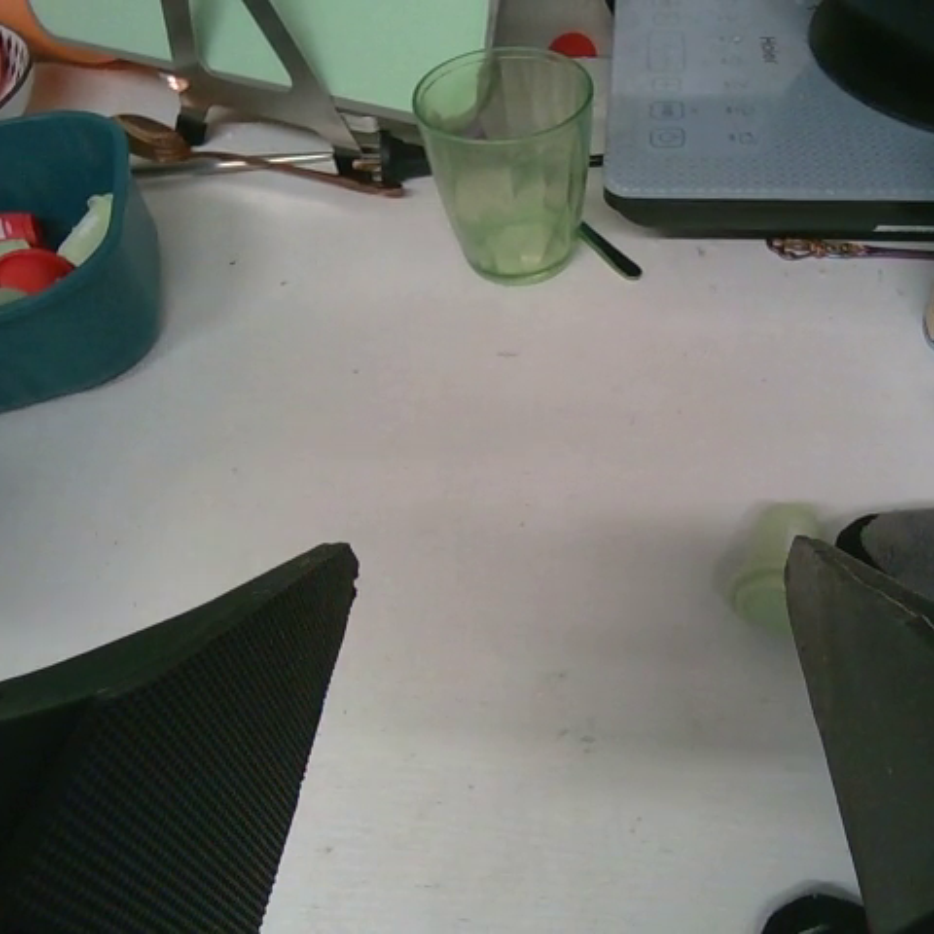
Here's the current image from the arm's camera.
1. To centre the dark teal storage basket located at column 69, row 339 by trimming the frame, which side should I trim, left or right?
right
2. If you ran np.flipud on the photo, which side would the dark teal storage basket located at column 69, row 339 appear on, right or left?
left
